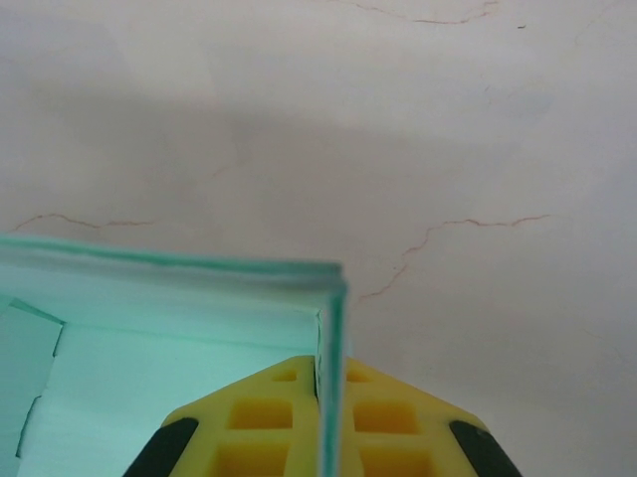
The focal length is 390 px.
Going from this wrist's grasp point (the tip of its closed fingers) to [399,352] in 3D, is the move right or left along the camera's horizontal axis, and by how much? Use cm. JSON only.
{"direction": "right", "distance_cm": 4.1}

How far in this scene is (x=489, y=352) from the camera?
0.197 metres

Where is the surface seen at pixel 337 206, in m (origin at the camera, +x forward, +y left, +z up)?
(0.232, -0.013, 0.019)

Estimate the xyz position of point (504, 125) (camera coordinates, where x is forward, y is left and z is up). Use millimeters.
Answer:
(254, -123, 74)

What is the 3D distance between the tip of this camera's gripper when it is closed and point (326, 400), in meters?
0.025

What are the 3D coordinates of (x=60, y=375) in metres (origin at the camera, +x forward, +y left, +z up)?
(0.192, 0.127, -0.068)

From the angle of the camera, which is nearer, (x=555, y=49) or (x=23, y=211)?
(x=23, y=211)

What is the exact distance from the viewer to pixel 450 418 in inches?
2.52

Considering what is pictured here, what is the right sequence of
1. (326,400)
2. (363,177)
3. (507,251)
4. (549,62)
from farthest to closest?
(549,62) > (363,177) > (507,251) > (326,400)

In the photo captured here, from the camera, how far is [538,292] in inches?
8.22

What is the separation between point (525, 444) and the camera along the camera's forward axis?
0.180 meters

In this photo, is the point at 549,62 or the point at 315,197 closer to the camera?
the point at 315,197

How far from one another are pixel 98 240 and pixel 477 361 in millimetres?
218

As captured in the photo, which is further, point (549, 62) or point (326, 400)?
point (549, 62)

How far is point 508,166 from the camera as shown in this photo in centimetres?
24.1

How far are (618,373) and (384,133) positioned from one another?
0.597 ft

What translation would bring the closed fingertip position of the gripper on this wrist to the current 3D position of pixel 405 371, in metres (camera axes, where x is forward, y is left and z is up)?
(0.100, -0.043, -0.032)

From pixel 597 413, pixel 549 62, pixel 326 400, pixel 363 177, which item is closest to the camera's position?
pixel 326 400

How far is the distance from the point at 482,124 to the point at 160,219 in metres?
0.212

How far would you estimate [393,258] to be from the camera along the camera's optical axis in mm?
218

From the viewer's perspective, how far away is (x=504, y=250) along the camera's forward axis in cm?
21.9

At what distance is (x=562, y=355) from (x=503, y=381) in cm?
3.5

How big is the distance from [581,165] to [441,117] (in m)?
0.091

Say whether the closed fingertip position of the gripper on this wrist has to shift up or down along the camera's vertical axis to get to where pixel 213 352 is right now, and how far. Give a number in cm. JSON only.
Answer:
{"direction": "down", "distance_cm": 2.4}

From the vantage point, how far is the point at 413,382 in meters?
0.192

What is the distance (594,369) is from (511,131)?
14.8cm

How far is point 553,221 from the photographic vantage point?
0.226 metres
